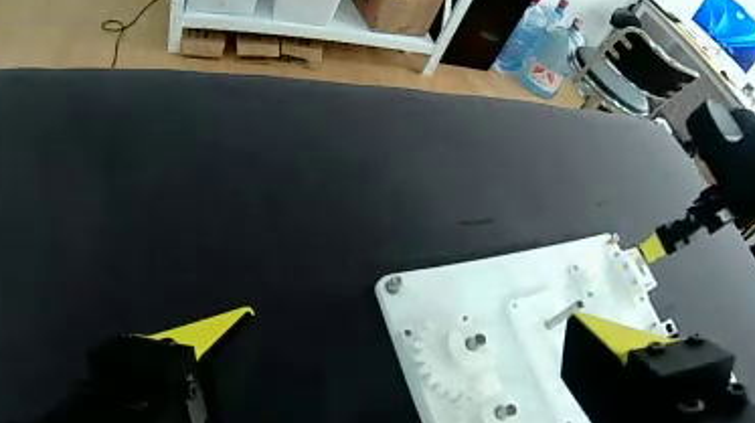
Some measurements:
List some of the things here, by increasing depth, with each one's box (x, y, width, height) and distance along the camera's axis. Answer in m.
1. black office chair: [571, 8, 127, 109]; 1.201 m
2. cardboard box: [180, 30, 47, 29]; 1.332 m
3. cardboard box: [235, 32, 44, 27]; 1.455 m
4. large water bottle: [520, 4, 53, 93]; 1.948 m

